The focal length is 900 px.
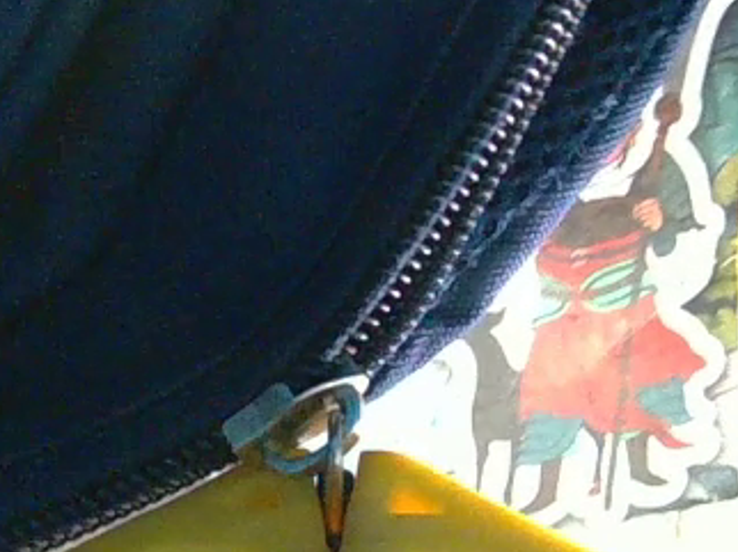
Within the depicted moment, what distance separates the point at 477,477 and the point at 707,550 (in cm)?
10.6

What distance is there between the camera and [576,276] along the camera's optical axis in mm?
197

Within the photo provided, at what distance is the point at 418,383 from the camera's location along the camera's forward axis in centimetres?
19.1

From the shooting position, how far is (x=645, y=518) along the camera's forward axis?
225mm

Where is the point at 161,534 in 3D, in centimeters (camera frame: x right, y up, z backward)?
(-1.7, -2.1, -7.5)

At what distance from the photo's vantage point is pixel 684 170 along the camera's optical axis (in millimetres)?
201

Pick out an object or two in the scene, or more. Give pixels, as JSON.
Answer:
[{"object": "bag", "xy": [49, 44]}]

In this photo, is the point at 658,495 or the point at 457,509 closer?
the point at 457,509

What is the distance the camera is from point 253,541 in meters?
0.074

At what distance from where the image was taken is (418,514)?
0.080 meters

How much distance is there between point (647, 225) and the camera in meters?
0.201

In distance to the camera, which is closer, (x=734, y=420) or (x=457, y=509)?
(x=457, y=509)

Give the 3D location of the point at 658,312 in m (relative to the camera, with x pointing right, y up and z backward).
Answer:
(0.066, -0.008, -0.209)

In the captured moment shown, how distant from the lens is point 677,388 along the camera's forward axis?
21.6cm

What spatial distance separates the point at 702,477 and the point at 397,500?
0.166 meters

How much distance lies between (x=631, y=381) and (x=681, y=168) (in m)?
0.050
